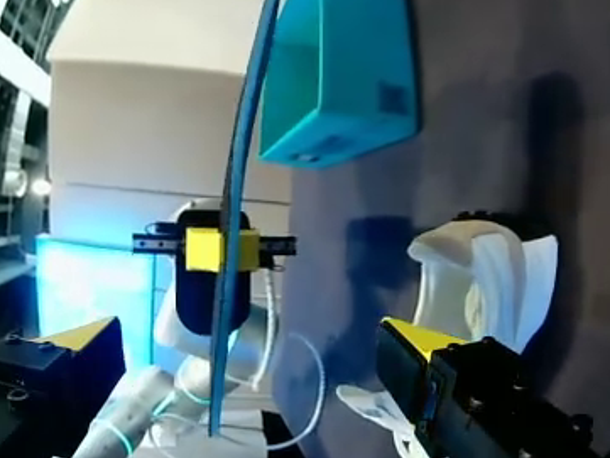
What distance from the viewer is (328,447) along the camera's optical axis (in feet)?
1.92

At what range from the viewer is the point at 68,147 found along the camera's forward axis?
1.56 meters

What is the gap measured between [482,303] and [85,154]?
1951mm

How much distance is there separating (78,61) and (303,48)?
128.4 cm

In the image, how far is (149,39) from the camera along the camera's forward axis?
4.829 ft

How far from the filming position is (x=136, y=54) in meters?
1.43

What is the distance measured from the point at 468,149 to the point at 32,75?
608.3cm

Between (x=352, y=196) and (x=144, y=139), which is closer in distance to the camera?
(x=352, y=196)

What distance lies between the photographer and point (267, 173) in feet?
6.43

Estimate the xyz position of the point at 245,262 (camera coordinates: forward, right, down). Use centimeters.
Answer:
(23.7, -3.9, 2.3)

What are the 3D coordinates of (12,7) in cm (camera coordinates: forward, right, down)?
(321.7, -434.0, -332.0)

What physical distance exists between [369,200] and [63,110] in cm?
169.7

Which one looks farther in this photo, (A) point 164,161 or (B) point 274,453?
(A) point 164,161

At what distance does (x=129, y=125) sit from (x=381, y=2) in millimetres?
1568

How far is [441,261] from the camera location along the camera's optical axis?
234 mm

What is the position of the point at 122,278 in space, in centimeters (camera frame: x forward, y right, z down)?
(158.2, -88.7, 26.0)

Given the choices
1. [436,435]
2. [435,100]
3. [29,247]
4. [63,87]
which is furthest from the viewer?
[29,247]

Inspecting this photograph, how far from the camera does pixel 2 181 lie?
4.42 meters

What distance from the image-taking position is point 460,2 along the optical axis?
0.33m

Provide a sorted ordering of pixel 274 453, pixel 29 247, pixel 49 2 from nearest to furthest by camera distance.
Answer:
pixel 274 453
pixel 49 2
pixel 29 247

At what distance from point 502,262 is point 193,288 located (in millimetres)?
248

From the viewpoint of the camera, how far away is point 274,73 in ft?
2.41

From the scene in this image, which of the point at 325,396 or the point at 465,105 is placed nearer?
the point at 465,105
